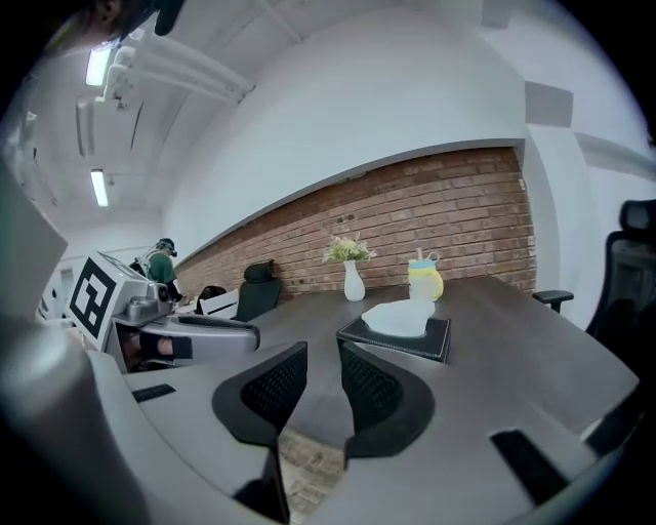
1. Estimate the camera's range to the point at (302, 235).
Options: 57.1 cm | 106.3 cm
106.3 cm
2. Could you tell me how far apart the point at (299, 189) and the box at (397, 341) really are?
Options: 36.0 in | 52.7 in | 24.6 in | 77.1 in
36.0 in
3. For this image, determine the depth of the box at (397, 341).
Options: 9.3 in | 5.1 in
9.3 in
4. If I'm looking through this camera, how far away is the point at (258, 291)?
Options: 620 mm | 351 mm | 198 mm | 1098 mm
1098 mm
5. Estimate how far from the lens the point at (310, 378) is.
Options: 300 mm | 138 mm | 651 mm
300 mm
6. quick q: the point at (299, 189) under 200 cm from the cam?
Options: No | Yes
Yes
